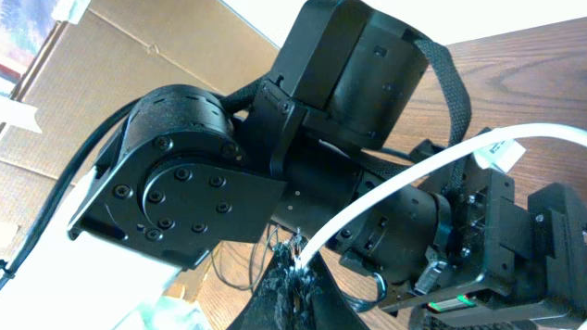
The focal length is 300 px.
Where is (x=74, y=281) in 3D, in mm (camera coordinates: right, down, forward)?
(-91, 49, 123)

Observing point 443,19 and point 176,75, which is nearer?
point 443,19

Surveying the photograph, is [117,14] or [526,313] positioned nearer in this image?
[526,313]

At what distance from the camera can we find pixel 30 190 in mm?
671

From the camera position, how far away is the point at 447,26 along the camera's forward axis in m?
0.557

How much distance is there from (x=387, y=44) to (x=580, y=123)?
40.4 cm

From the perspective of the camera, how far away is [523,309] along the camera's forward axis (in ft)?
0.407

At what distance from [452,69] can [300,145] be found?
78mm

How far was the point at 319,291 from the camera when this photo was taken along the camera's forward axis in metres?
0.066

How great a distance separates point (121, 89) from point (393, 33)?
78.3 cm

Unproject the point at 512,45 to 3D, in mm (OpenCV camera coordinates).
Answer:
(360, -195, 493)

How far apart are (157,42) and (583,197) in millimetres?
882

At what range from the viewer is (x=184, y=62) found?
81.3cm

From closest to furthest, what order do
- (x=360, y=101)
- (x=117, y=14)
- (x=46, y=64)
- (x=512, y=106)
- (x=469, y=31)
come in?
(x=360, y=101) < (x=512, y=106) < (x=469, y=31) < (x=46, y=64) < (x=117, y=14)

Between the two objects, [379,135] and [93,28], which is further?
[93,28]

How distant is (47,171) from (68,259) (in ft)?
2.425

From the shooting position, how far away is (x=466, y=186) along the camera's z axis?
17.6cm

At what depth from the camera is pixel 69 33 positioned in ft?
2.198

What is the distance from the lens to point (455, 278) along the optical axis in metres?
0.144

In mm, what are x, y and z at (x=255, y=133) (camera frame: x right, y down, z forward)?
(-20, -17, 160)

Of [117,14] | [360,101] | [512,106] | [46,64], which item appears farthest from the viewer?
[117,14]

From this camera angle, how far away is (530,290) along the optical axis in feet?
0.408

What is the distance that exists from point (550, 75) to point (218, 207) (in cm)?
52.5
